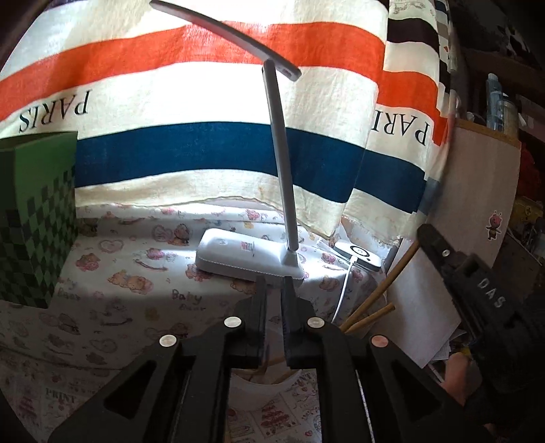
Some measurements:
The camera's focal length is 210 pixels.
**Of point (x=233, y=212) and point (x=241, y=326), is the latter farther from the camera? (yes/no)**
No

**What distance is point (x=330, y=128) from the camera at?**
Around 189 mm

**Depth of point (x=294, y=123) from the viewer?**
Around 211 mm

